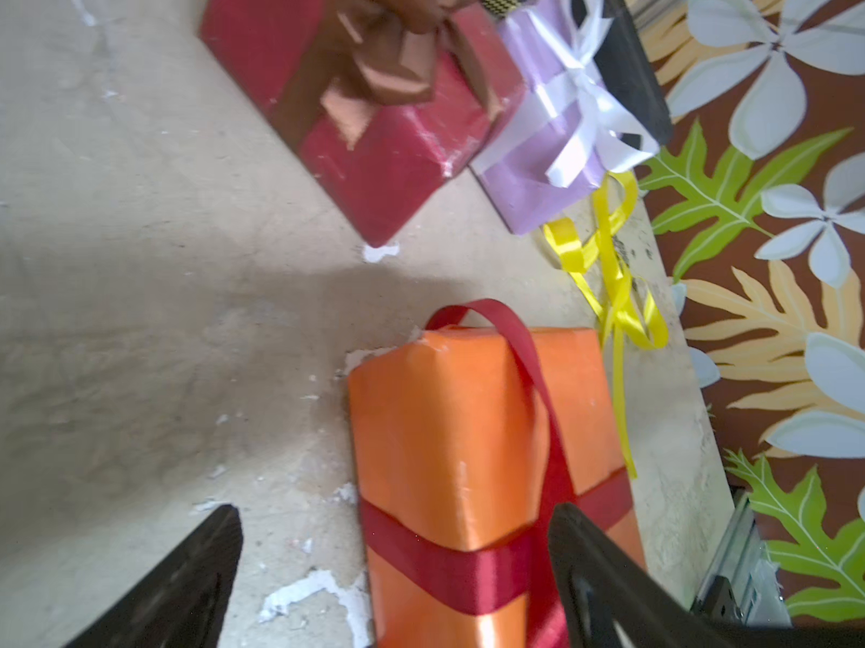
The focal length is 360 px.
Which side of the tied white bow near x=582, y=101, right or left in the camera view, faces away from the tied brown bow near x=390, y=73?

right

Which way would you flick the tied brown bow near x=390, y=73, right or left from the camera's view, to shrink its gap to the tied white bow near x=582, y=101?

right

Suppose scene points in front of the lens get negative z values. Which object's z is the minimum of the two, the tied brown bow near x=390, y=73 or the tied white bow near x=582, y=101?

the tied white bow

